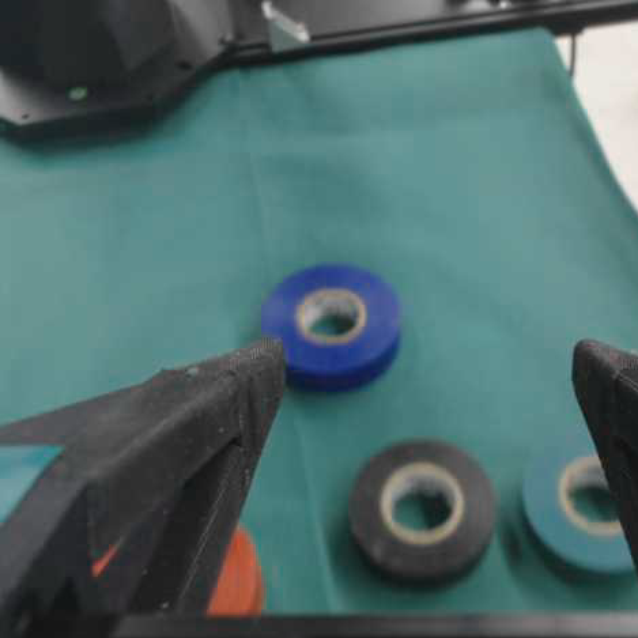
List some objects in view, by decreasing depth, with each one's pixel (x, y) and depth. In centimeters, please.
dark blue tape roll: [351, 359], 44.1 cm
dark blue tape roll: [595, 546], 37.7 cm
black tape roll: [449, 550], 37.4 cm

